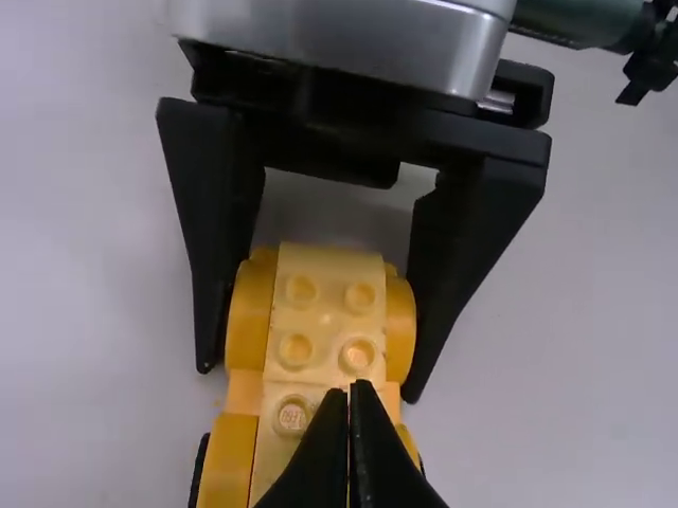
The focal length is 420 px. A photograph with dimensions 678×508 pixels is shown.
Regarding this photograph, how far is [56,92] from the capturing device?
0.563ft

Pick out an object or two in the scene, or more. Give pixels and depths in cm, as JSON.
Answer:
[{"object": "yellow car", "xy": [274, 400], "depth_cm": 10.5}]

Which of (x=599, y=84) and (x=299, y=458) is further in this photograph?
(x=599, y=84)

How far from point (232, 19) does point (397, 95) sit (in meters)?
0.043

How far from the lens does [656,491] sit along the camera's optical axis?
14.9cm

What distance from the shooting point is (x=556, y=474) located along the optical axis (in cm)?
14.4

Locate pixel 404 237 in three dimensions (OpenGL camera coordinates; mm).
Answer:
(24, 9, -177)

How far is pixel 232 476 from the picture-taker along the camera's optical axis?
96 millimetres

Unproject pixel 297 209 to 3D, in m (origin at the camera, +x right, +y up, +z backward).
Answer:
(-0.021, 0.020, -0.171)

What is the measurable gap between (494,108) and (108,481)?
148 millimetres

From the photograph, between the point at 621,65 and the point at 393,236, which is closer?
the point at 393,236

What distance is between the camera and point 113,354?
131 mm

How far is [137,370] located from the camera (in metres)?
0.130

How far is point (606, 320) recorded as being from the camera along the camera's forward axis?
7.06 inches

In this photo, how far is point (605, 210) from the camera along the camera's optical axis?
8.32 inches

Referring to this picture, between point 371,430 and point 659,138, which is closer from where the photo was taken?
point 371,430

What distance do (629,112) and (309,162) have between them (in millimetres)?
228
